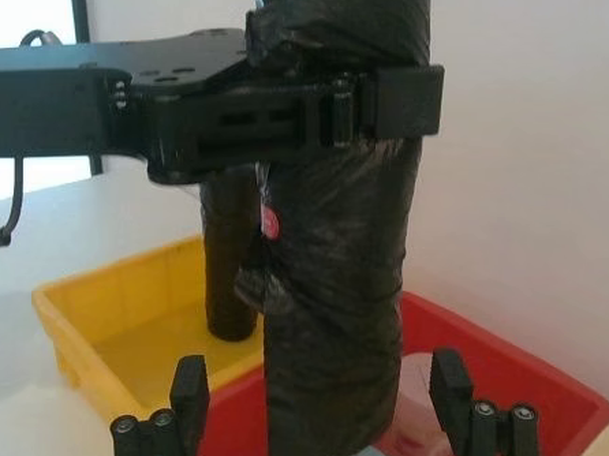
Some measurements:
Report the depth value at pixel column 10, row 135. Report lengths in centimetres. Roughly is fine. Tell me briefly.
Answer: Maybe 15 cm.
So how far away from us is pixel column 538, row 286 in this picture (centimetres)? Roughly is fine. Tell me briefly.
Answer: Somewhere near 43 cm.
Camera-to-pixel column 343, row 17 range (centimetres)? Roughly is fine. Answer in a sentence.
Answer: Pixel column 343, row 17 sits about 13 cm away.
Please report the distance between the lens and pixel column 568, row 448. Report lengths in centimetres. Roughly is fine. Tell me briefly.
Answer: Approximately 31 cm.
